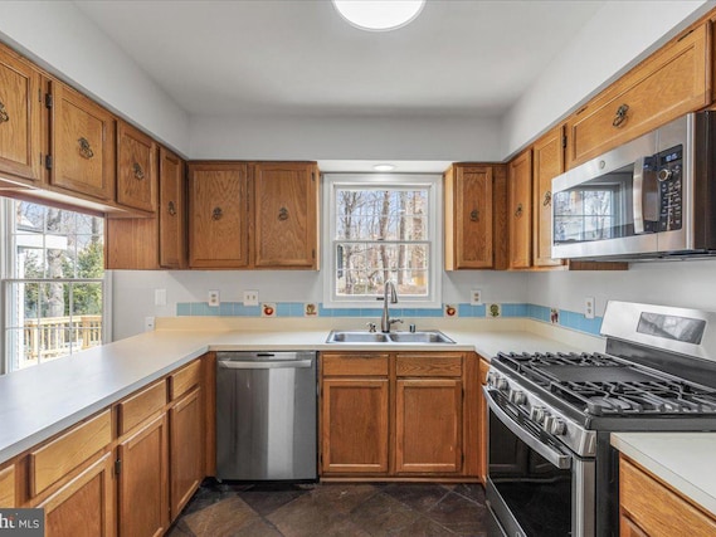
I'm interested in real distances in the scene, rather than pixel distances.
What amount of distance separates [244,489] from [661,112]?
2.76m

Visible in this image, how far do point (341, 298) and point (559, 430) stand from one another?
201 centimetres

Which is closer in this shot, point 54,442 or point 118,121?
point 54,442

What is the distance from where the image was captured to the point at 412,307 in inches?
120

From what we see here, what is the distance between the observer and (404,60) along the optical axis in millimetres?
2036

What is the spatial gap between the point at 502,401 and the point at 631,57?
1444mm

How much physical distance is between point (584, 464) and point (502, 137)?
2.20 metres

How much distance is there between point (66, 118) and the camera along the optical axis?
5.36 feet

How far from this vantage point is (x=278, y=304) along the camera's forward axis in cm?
303

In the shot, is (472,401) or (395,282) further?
(395,282)

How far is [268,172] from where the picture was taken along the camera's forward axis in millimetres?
2771

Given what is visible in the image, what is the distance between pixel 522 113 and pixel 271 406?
2371 millimetres

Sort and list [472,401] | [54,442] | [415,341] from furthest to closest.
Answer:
[415,341]
[472,401]
[54,442]

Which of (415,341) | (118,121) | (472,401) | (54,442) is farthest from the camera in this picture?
(415,341)

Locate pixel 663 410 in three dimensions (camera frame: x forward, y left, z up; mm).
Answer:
(1150, -898, -417)

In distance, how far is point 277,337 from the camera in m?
2.67

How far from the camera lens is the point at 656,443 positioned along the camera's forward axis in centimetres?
106

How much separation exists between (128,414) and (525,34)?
7.88 ft

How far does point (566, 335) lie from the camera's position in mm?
2435

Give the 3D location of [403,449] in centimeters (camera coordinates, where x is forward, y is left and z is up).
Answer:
(244, -28, -112)

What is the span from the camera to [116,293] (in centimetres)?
294

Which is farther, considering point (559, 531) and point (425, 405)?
point (425, 405)

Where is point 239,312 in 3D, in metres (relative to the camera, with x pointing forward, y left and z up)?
(3.01, 0.90, -0.34)
